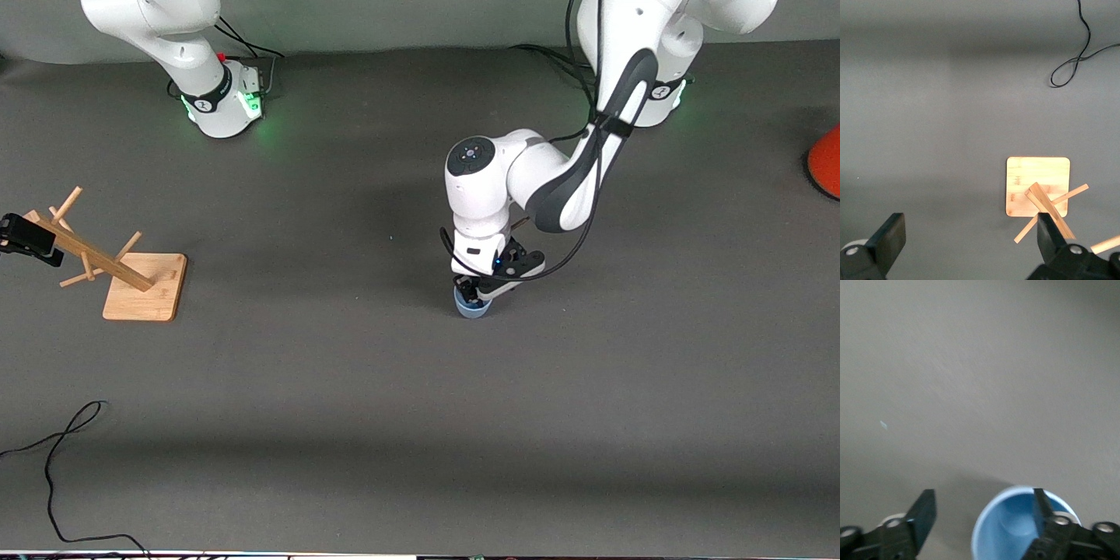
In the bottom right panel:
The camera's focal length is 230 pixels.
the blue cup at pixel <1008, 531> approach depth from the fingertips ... 7.0cm
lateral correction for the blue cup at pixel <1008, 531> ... right
